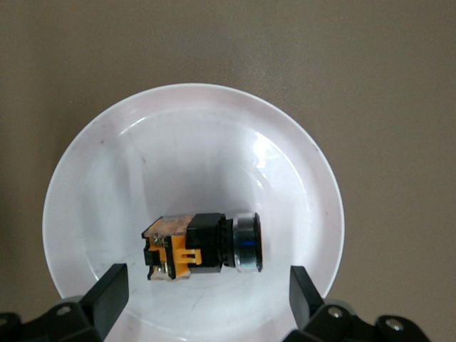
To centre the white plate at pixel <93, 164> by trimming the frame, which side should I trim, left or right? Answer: right
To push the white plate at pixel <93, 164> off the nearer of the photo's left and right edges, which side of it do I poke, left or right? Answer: right
